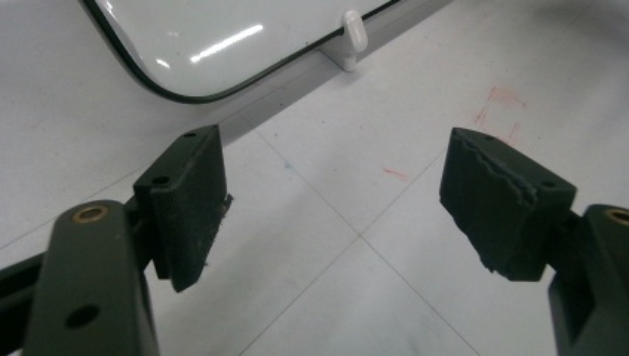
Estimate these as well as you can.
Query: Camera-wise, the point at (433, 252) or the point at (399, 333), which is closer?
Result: the point at (399, 333)
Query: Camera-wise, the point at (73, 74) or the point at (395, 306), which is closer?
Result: the point at (395, 306)
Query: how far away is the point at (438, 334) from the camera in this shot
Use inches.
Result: 5.4 inches
